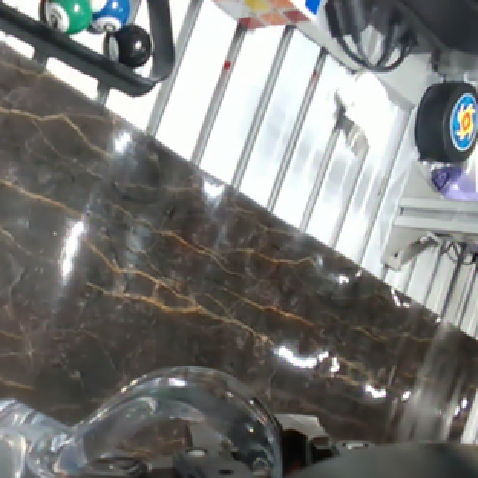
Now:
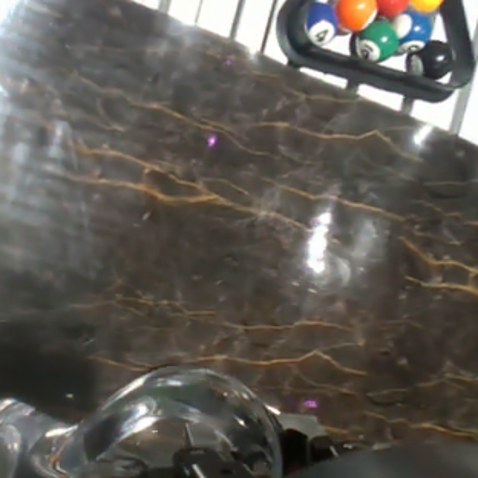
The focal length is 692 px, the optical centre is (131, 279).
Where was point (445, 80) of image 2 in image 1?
[144, 72]
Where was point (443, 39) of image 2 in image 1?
[145, 26]
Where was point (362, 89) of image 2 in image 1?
[51, 64]
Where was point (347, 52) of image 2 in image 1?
[35, 17]
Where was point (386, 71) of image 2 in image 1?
[82, 49]
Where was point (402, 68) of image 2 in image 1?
[98, 49]
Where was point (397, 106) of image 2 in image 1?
[91, 92]
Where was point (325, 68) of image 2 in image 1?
[8, 28]
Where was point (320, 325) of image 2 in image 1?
out of view
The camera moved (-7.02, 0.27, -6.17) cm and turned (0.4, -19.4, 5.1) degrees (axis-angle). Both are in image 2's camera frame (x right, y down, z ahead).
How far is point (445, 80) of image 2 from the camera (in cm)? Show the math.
Same point in image 1: (144, 72)
Lens distortion: small
Without the rotation = (144, 72) rotated by (-0.4, 19.4, -5.1) degrees = (369, 53)
Shift in x = 369 − 445 = -76 px
Pixels from centre = 369 − 131 = 238 px
Depth = (focal length × move right − pixels from centre × move ahead) ÷ shift = (692 × (-7.02) − 238 × (-6.17)) ÷ (-76) = (-4857.84 − (-1468.46)) ÷ (-76) = -3389.38 ÷ (-76) = 44.6 cm
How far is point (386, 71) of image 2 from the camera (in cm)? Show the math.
Same point in image 1: (82, 49)
Lens distortion: small
Without the rotation = (82, 49) rotated by (-0.4, 19.4, -5.1) degrees = (299, 42)
Shift in x = 299 − 386 = -87 px
Pixels from centre = 299 − 131 = 168 px
Depth = (focal length × move right − pixels from centre × move ahead) ÷ shift = (692 × (-7.02) − 168 × (-6.17)) ÷ (-87) = (-4857.84 − (-1036.56)) ÷ (-87) = -3821.28 ÷ (-87) = 43.9 cm
